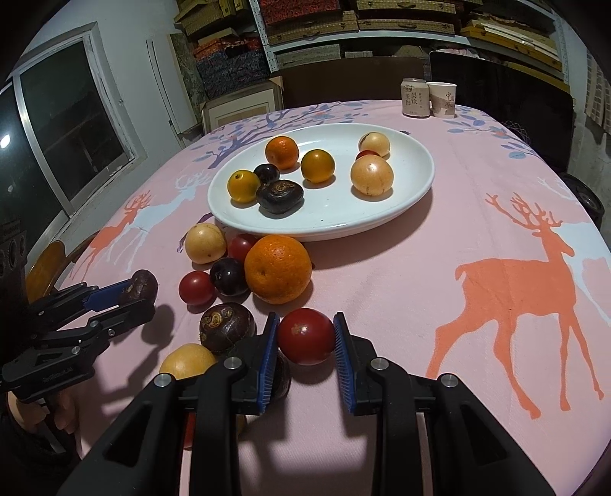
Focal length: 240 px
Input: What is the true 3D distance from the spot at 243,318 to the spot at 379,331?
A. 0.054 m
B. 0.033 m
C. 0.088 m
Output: C
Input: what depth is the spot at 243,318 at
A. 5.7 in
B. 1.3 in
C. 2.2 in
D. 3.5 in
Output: A
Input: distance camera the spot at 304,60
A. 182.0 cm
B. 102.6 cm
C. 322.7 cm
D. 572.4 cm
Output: B
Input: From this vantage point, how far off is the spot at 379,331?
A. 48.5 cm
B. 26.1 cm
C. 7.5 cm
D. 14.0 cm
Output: D
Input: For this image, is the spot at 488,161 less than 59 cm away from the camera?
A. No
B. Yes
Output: B
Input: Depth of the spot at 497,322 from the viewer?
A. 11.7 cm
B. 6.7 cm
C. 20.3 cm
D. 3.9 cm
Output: A
